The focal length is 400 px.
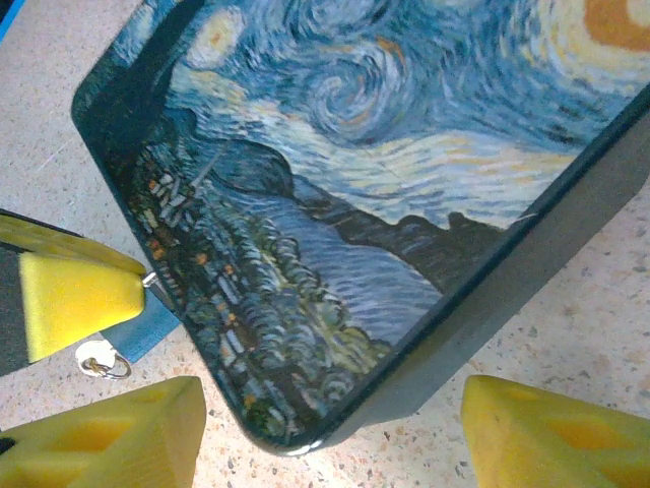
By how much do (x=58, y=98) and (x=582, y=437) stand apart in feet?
1.427

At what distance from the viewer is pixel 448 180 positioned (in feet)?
0.263

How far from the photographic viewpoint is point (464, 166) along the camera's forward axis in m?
0.080

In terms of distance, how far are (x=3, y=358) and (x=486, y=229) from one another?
5.58 inches

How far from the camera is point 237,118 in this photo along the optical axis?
0.112 m

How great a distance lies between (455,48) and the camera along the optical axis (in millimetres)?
86

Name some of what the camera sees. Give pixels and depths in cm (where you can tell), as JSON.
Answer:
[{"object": "small silvery ring", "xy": [123, 373]}, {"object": "speckled beige table", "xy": [609, 325], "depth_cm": 11.9}]

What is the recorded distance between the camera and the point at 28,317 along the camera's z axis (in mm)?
121

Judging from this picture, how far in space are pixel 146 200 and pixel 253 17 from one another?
0.213 feet

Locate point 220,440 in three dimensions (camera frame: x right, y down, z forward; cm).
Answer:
(-4.6, 8.3, 17.1)

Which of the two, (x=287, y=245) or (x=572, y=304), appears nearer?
(x=287, y=245)

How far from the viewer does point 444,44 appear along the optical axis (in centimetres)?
8.8

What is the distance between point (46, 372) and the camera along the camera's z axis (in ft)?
0.796

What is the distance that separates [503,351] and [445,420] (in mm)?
30

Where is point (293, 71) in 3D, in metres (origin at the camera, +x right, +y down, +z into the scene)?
(-0.009, -0.048, 0.107)

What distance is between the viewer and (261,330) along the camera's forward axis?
0.088 m

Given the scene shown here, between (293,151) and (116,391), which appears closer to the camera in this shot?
(293,151)

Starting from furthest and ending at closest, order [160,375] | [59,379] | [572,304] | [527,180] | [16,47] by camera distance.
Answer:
[16,47], [59,379], [160,375], [572,304], [527,180]
